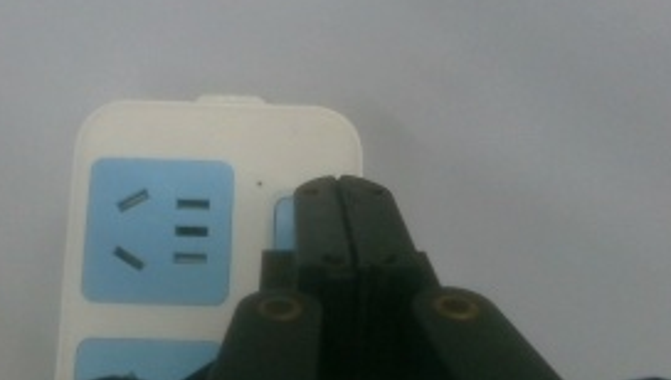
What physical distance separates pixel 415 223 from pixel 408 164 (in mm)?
18

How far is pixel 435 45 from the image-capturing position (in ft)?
0.56

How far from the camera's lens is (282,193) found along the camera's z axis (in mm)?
131

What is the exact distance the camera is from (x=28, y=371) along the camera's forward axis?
144mm

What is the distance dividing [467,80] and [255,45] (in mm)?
67

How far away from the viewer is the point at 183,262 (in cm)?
12.5

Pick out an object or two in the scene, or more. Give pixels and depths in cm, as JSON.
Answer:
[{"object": "power strip", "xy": [151, 132], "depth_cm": 12.9}]

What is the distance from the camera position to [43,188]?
15.1 cm

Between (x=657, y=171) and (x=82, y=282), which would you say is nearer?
(x=82, y=282)

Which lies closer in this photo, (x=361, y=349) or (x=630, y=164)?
(x=361, y=349)

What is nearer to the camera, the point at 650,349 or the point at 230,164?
the point at 230,164

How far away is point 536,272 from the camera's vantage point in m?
0.17

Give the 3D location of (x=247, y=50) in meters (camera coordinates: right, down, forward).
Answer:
(-0.028, -0.043, 0.164)

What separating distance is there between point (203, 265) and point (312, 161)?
3.7 centimetres

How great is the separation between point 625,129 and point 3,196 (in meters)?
0.19

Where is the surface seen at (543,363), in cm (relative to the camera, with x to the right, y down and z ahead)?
(2.4, 2.0, 6.4)

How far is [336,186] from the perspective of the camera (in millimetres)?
125

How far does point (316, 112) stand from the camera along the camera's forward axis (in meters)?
0.14
